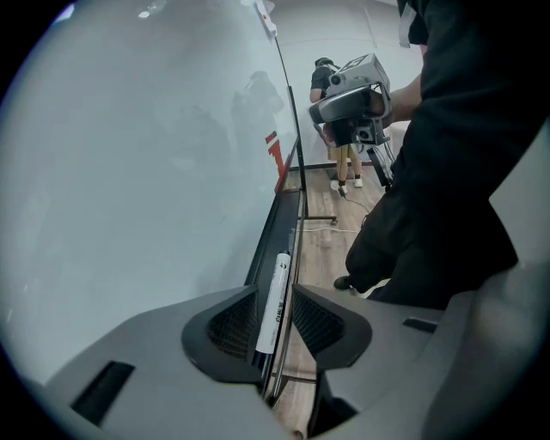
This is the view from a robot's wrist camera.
1. how far away is point <223, 297> from the camera in this shot
A) 0.125 m B) 0.071 m C) 0.219 m
B) 0.071 m
2. Estimate how far from the lens point <219, 284> is.
A) 0.109 m B) 0.236 m C) 0.051 m D) 0.023 m
A) 0.109 m
3. Quick check: how far is the dark tray seen at <281, 214> from the white whiteboard marker seen at <276, 299>?
A) 0.145 m B) 0.255 m
A) 0.145 m
4. From this vantage point, how far off is point <257, 187>?
A) 0.094 m B) 0.190 m C) 0.385 m
B) 0.190 m
5. I want to know how far the white whiteboard marker seen at <276, 299> is from the camera.
A) 0.196 m B) 0.122 m
B) 0.122 m
6. how far away is the dark tray seen at <281, 214> from the camera in this shot
A) 0.233 m B) 0.939 m C) 0.116 m D) 0.468 m
A) 0.233 m
7. How far from the camera would you say point <284, 289> is?
A) 0.250 m B) 0.130 m C) 0.930 m D) 0.482 m
B) 0.130 m
8. Let me know the depth of point <215, 109>.
A) 0.174 m B) 0.522 m C) 0.301 m D) 0.100 m
D) 0.100 m
